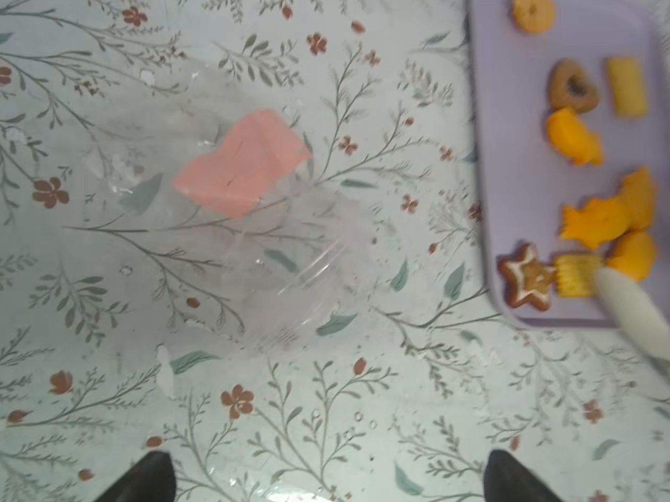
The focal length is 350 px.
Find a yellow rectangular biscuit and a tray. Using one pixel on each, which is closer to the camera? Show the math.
Yellow rectangular biscuit: at (625, 71), depth ≈ 33.2 cm
Tray: at (530, 181), depth ≈ 29.4 cm
Comparison: 29.4 < 33.2
Closer to the camera: tray
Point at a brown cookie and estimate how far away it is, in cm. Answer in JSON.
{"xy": [572, 86], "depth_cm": 31.5}
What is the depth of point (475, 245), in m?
0.273
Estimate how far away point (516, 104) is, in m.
0.304
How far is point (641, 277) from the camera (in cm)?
30.1
